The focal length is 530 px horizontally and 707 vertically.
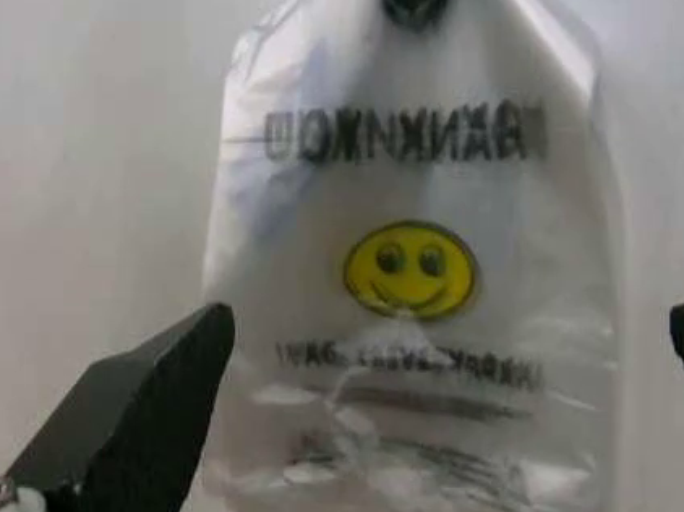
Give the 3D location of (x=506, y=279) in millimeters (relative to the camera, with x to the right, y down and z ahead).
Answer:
(124, 13, 388)

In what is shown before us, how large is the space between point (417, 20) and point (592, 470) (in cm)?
28.1

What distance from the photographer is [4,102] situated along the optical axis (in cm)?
72.1

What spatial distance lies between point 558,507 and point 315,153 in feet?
0.880

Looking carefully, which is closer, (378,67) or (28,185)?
(378,67)

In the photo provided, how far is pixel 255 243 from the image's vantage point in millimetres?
413

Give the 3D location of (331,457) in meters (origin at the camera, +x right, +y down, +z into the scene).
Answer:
(-0.009, 0.132, 0.453)

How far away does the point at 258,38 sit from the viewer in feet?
1.409

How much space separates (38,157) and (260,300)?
0.427m

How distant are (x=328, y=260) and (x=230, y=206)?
0.080m

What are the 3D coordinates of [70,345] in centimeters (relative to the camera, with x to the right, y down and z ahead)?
(-33.6, 8.6, 68.6)

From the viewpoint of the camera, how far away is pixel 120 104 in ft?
2.013

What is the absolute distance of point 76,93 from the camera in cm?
64.9

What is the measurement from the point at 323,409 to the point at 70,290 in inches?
15.56

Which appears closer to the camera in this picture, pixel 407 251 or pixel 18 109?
pixel 407 251

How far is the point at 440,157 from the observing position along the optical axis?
41.9cm

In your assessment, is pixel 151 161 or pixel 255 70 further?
pixel 151 161

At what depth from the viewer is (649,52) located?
1.143 ft

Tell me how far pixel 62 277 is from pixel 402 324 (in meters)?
0.468

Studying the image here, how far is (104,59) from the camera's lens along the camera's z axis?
621mm

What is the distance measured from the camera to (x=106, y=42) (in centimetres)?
61.9
